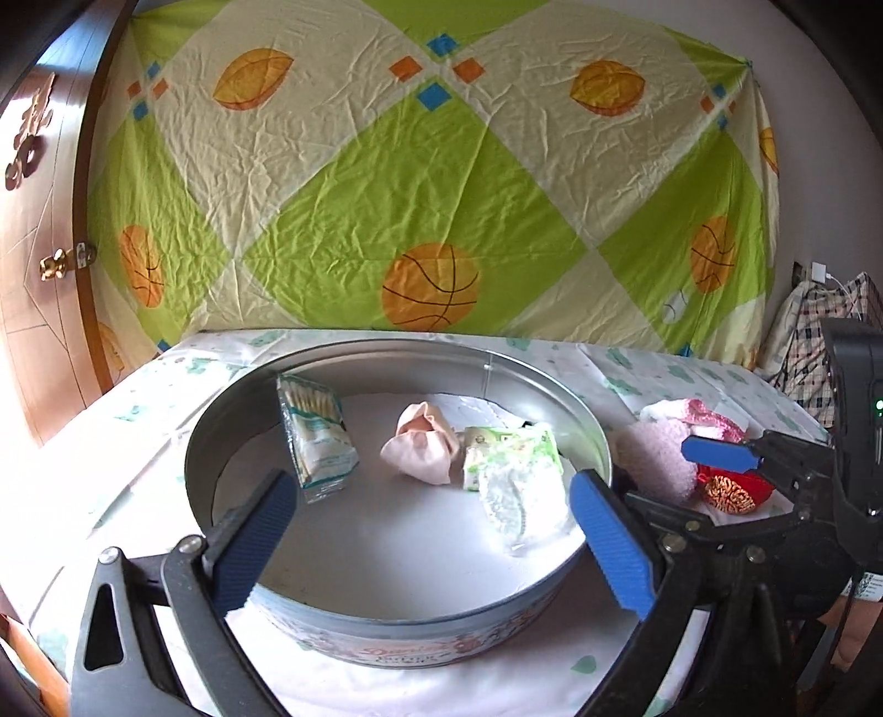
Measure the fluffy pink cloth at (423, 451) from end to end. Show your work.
Actual size ≈ 4.7 cm
Endpoints: (410, 475), (444, 417)
Size in the image = √((444 - 410)² + (475 - 417)²) = 67 px
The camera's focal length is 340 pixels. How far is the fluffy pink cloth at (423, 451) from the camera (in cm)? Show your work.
Distance = focal length × actual size / size in the image = 340 × 4.7 / 67 = 23.9 cm
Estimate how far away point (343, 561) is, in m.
0.17
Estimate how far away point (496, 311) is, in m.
0.52
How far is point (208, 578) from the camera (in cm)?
5.8
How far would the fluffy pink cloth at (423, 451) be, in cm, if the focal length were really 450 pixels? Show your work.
Distance = focal length × actual size / size in the image = 450 × 4.7 / 67 = 31.6 cm
